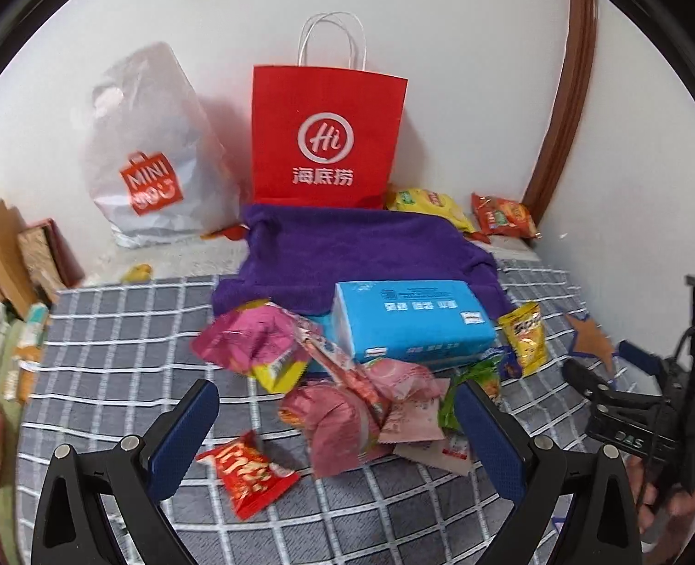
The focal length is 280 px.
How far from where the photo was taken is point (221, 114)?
15.91 inches

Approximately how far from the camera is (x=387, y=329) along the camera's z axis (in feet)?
0.80

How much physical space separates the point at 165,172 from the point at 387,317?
359mm

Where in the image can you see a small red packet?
[248, 474]

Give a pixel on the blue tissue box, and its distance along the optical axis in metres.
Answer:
[410,320], 0.253 metres

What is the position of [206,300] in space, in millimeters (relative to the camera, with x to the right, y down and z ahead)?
(-165, 20, 303)

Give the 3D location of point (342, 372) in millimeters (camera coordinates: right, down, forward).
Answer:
(-4, 67, 203)

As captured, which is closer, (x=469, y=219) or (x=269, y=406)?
(x=269, y=406)

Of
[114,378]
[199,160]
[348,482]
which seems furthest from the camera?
[199,160]

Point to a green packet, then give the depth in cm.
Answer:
(481,373), 21.6 cm

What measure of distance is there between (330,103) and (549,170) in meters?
0.59

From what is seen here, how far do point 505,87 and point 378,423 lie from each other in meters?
0.69

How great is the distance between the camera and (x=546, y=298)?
41.7 centimetres

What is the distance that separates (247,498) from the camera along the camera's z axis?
14.2 centimetres

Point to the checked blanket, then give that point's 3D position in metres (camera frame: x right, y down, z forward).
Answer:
(121, 350), at (-0.248, 0.070, 0.231)

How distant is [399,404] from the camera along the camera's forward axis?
0.729 feet

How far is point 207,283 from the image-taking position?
0.32 meters

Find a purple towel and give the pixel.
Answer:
[364,253]

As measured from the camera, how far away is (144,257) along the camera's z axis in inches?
14.30

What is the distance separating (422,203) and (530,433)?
1.434 feet

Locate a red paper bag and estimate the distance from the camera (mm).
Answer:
[326, 136], 395 mm

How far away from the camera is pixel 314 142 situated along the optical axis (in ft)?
1.31

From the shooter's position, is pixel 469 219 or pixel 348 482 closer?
pixel 348 482
